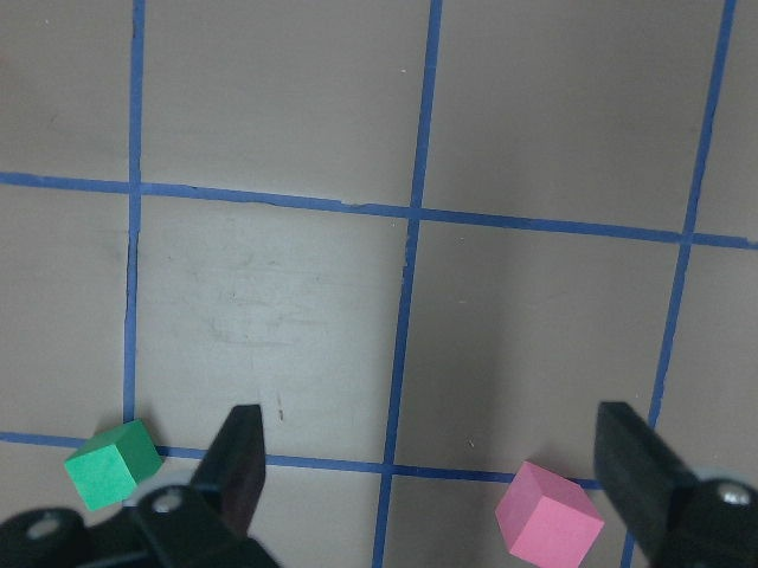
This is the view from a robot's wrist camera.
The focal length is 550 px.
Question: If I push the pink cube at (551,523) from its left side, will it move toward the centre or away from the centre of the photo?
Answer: away from the centre

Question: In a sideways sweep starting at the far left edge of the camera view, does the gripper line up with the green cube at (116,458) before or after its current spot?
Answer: before

